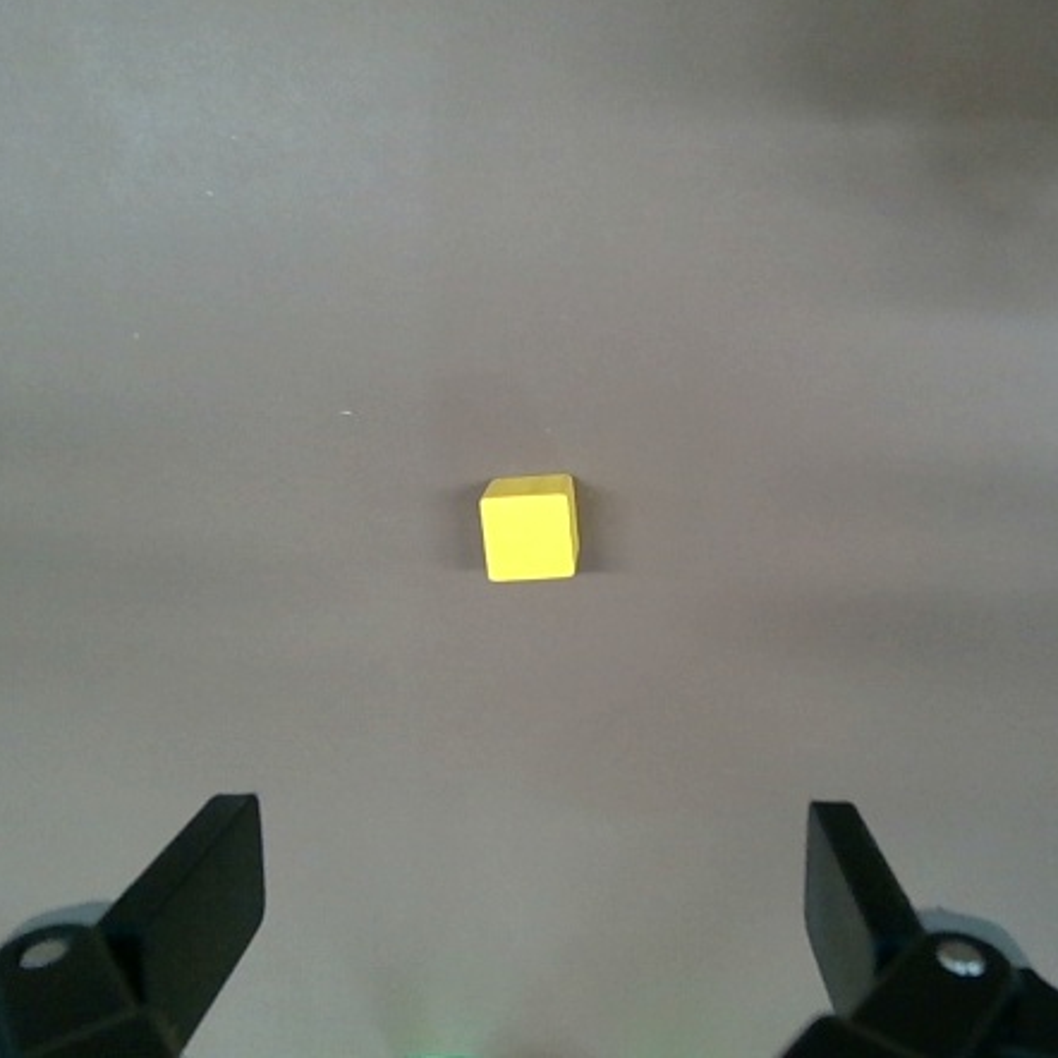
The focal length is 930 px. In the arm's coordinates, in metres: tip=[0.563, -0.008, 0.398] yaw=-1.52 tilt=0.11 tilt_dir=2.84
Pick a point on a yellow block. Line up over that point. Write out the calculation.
Yellow block: at (527, 508)
Going straight down, the gripper lands at: (603, 444)
Gap right in the image ≈ -0.040 m
Gap up in the image ≈ -0.027 m
Image right, in the arm's axes = (cos(yaw), sin(yaw)) = (cos(-1.52), sin(-1.52)) = (0.051, -0.999)
Image up, in the arm's axes = (-sin(yaw), cos(yaw)) = (0.999, 0.051)
Move = gap right × image right + gap up × image up = -0.040 × (0.051, -0.999) + (-0.027) × (0.999, 0.051) = (-0.029, 0.039) m
New position = tip + move = (0.563, -0.008) + (-0.029, 0.039) = (0.534, 0.031) m
Length of the move = √((-0.029)² + 0.039²) = 0.049 m
Lined up before the move (within 0.02 m)? 0.049 ≥ 0.02, so no
